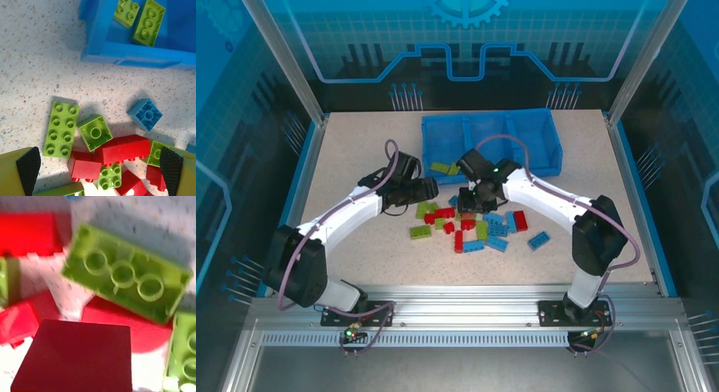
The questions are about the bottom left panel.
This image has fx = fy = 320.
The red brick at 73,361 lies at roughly 8.8 cm from the camera.
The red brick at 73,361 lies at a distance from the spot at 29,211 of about 13.2 cm.
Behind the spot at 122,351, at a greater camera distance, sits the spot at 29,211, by 10.0 cm.
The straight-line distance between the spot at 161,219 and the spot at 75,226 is 5.0 cm.
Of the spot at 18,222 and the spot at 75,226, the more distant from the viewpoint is the spot at 75,226.
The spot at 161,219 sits 17.8 cm from the camera.
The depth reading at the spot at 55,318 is 19.6 cm.
